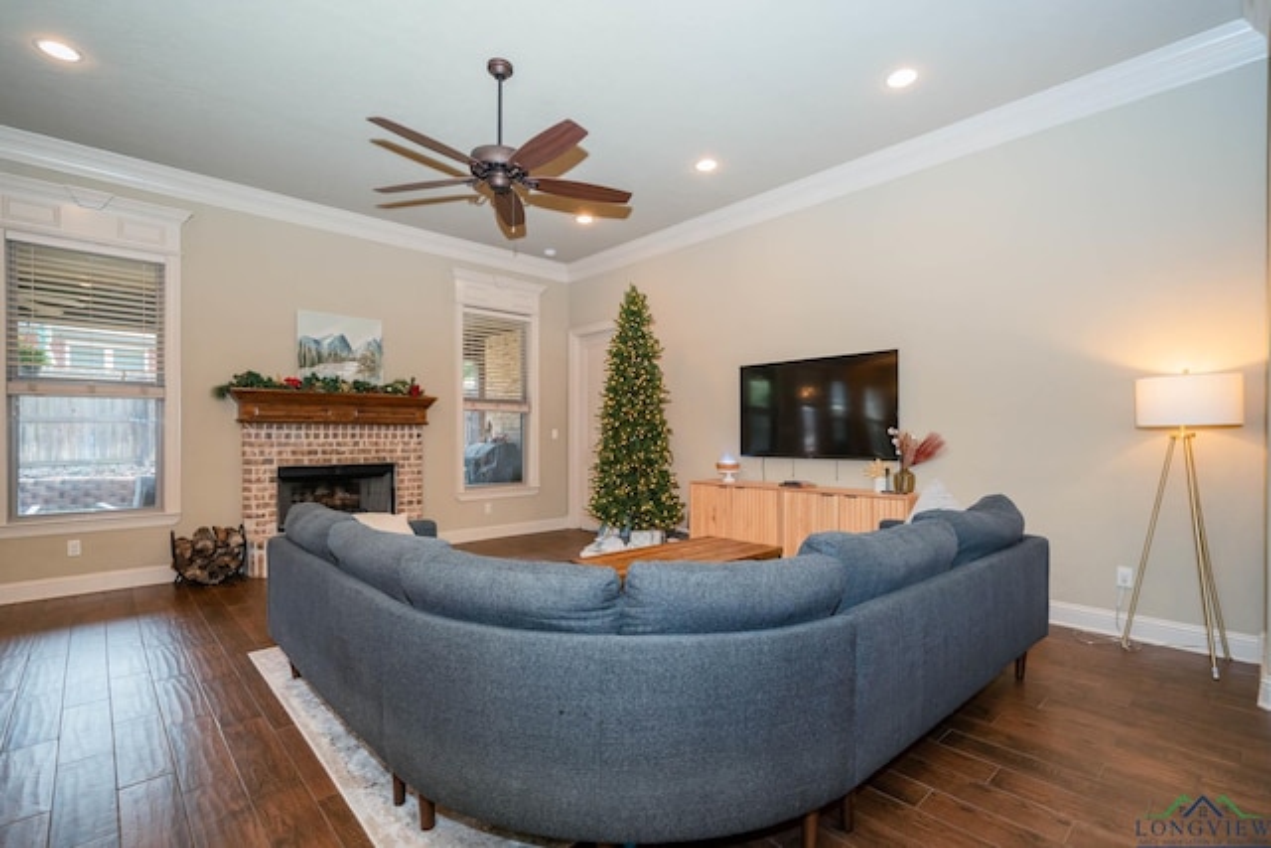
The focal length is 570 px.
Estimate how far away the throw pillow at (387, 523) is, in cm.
314.3
